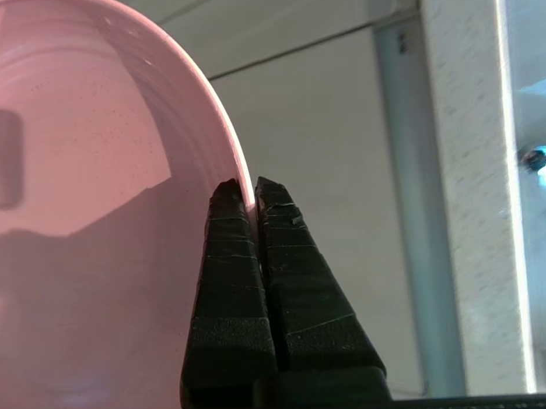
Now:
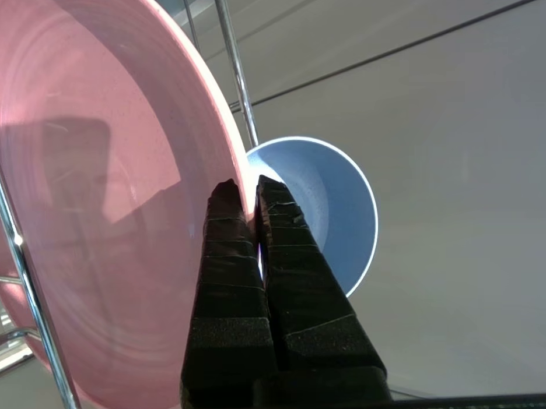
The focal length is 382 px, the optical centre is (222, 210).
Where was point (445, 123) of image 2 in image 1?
[270, 135]
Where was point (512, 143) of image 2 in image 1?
[313, 154]
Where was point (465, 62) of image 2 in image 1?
[279, 87]
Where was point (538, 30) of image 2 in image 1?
[322, 67]
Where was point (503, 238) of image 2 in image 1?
[312, 230]
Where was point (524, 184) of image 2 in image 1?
[322, 186]
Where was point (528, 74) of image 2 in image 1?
[318, 100]
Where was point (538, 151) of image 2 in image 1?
[329, 161]
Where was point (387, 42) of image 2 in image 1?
[226, 64]
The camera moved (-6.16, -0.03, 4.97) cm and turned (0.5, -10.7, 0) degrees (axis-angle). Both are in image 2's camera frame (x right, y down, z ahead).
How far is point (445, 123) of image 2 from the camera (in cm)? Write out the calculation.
Same point in image 1: (270, 135)
Lens distortion: small
Corrected for the turn = (270, 135) rotated by (-0.5, 10.7, 0) degrees = (345, 135)
Disparity in x = 345 - 445 = -100 px
Pixels from centre = 345 - 222 = 123 px
Depth = (focal length × move right - pixels from centre × move ahead) / disparity = (382 × (-6.16) - 123 × 4.97) / (-100) = (-2353.12 - 611.31) / (-100) = -2964.43 / (-100) = 29.6 cm
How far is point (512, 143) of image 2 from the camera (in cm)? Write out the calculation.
Same point in image 1: (313, 154)
Lens distortion: small
Corrected for the turn = (313, 154) rotated by (-0.5, 10.7, 0) degrees = (393, 154)
Disparity in x = 393 - 512 = -119 px
Pixels from centre = 393 - 222 = 171 px
Depth = (focal length × move right - pixels from centre × move ahead) / disparity = (382 × (-6.16) - 171 × 4.97) / (-119) = (-2353.12 - 849.87) / (-119) = -3202.99 / (-119) = 26.9 cm
